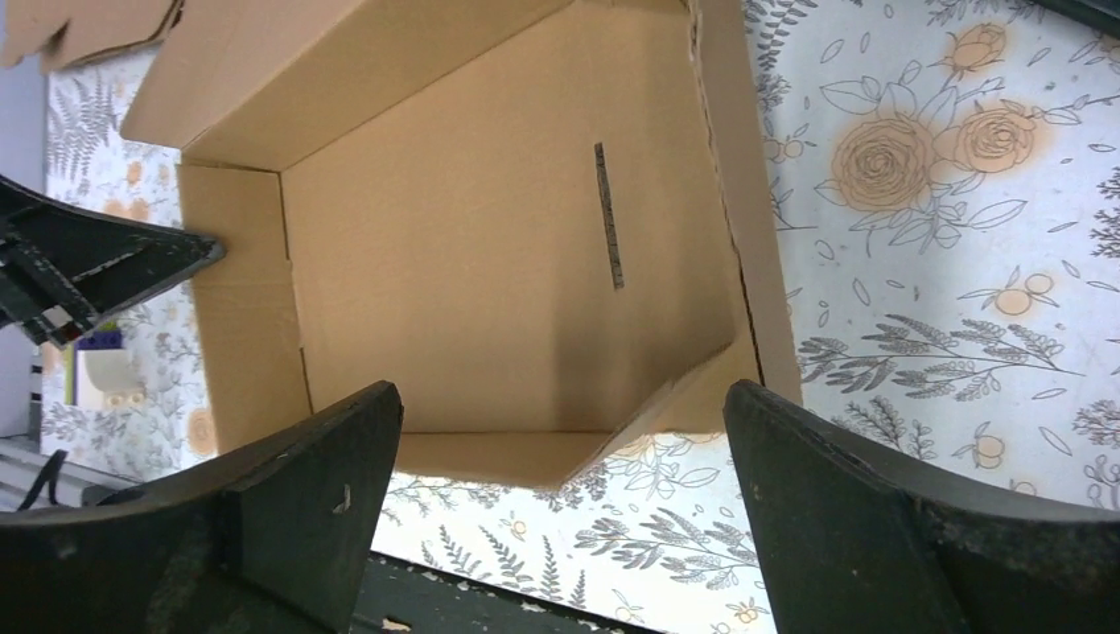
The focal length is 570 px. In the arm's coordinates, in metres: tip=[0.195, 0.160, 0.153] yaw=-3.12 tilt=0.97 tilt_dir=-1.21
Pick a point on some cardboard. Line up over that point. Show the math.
Cardboard: pixel (410, 135)
Where the gripper would land: (659, 371)
Error right in the image ≈ -0.137 m
Error up in the image ≈ 0.119 m
Image right, in the arm's axes = (cos(yaw), sin(yaw)) = (cos(-3.12), sin(-3.12)) = (-1.000, -0.022)
Image up, in the arm's axes = (-sin(yaw), cos(yaw)) = (0.022, -1.000)
Move = error right × image right + error up × image up = -0.137 × (-1.000, -0.022) + 0.119 × (0.022, -1.000) = (0.140, -0.116) m
New position = tip + move = (0.195, 0.160) + (0.140, -0.116) = (0.335, 0.044) m
Length of the move = √(0.140² + (-0.116)²) = 0.182 m
Lined up to begin with (within 0.02 m)? 0.182 ≥ 0.02, so no
